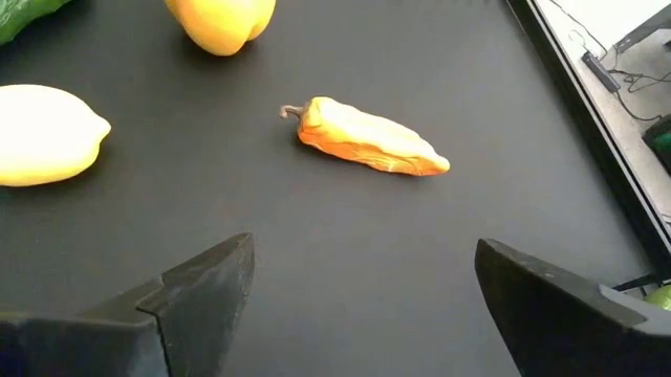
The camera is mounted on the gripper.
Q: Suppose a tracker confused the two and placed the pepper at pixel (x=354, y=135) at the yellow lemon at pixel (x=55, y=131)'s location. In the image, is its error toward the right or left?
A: left
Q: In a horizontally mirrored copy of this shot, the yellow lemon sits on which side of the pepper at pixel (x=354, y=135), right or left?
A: right
